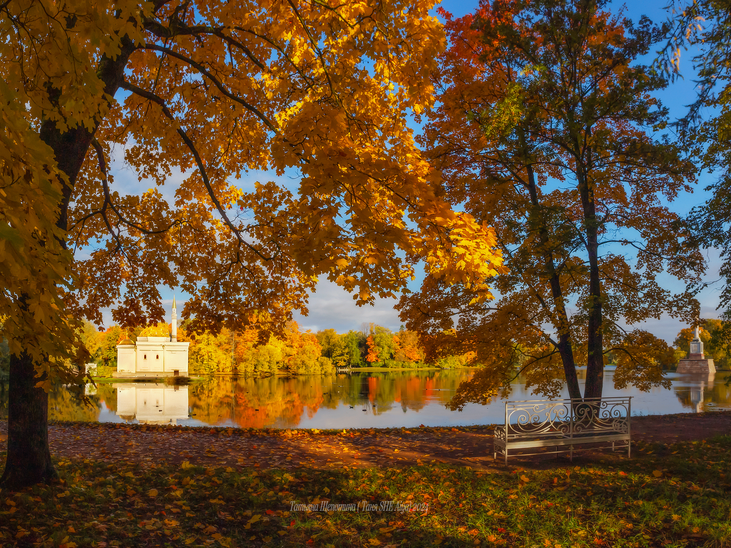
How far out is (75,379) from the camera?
3.87 m

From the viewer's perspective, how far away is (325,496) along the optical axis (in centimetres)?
523

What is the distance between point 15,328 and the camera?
8.99 ft

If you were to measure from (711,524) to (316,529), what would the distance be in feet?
11.9

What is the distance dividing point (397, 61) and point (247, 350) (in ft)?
145

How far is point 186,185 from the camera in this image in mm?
9587

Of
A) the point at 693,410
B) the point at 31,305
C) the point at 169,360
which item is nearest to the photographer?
the point at 31,305

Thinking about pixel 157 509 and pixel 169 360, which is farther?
pixel 169 360

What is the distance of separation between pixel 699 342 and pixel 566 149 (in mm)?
35299

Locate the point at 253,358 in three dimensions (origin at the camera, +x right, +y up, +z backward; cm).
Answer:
(-1119, -845, -4895)

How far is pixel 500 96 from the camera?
9.78 metres

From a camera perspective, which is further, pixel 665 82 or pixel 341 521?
pixel 665 82

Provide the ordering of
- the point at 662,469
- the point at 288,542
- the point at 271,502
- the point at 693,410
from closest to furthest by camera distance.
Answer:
the point at 288,542, the point at 271,502, the point at 662,469, the point at 693,410

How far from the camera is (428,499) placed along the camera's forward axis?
5.18 m

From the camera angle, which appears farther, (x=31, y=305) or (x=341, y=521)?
(x=341, y=521)

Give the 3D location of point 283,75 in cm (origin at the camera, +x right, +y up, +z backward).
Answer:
(-118, 284, -701)

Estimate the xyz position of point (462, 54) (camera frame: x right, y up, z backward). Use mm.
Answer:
(2090, 4729, -10623)

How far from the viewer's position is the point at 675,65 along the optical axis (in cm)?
705

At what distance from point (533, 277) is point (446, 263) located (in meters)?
5.76

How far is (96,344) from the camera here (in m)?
53.5

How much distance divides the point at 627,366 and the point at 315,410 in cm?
1594

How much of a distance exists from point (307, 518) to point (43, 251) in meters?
3.46

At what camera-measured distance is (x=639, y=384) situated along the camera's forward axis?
9.78 metres
